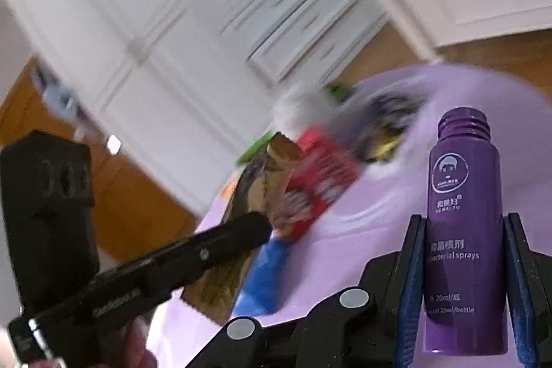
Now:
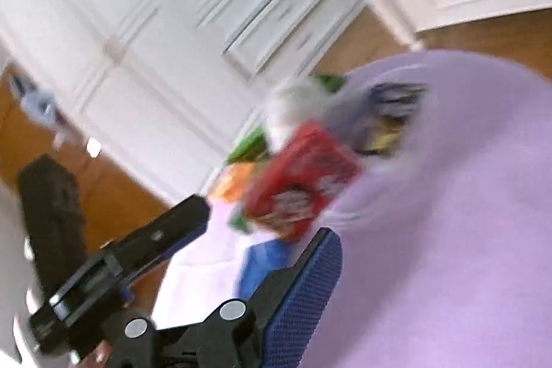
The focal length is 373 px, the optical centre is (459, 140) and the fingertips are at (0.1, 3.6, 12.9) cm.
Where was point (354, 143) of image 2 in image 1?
[357, 150]
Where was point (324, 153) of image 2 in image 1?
[325, 159]
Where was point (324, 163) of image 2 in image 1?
[325, 168]
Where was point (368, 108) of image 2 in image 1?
[371, 117]
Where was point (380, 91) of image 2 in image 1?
[383, 102]
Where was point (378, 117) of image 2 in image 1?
[380, 127]
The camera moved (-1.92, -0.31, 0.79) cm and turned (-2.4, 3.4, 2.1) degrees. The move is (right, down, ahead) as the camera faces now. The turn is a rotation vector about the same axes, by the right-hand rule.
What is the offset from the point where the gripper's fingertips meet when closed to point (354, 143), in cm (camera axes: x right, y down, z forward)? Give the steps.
Same point in image 1: (357, 150)
Lens distortion: small
Without the rotation = (357, 150) rotated by (2.4, -3.4, -2.1) degrees = (333, 139)
Disparity in x = 333 − 354 = -21 px
Pixels from centre = 333 − 459 = -126 px
Depth = (focal length × move right − pixels from centre × move ahead) ÷ disparity = (373 × (-1.92) − (-126) × 0.79) ÷ (-21) = (-716.16 − (-99.54)) ÷ (-21) = -616.62 ÷ (-21) = 29.4 cm
Right of the camera ≈ -8.5 cm
Down from the camera ≈ 0.2 cm
Offset = (right, down, depth) − fingertips = (-8.5, 0.2, 29.4) − (0.1, 3.6, 12.9) = (-8.6, -3.4, 16.5) cm
Between the fingers? no
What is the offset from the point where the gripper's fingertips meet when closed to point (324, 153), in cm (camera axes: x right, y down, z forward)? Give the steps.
Same point in image 1: (325, 159)
Lens distortion: small
Without the rotation = (325, 159) rotated by (2.4, -3.4, -2.1) degrees = (300, 149)
Disparity in x = 300 − 324 = -24 px
Pixels from centre = 300 − 459 = -159 px
Depth = (focal length × move right − pixels from centre × move ahead) ÷ disparity = (373 × (-1.92) − (-159) × 0.79) ÷ (-24) = (-716.16 − (-125.61)) ÷ (-24) = -590.55 ÷ (-24) = 24.6 cm
Right of the camera ≈ -9.4 cm
Down from the camera ≈ 0.9 cm
Offset = (right, down, depth) − fingertips = (-9.4, 0.9, 24.6) − (0.1, 3.6, 12.9) = (-9.5, -2.7, 11.7) cm
Between the fingers? no
